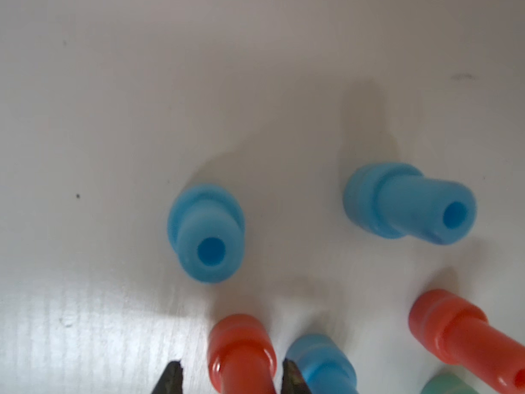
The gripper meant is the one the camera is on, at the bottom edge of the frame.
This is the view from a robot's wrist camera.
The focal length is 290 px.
EE-frame vertical error the blue stamp at column 330, row 393:
down by 1.0 cm
the red stamp at column 242, row 378 offset from fingertips:
right by 0.3 cm / up by 0.5 cm / back by 0.3 cm
the blue stamp at column 330, row 393 left/right of gripper:
right
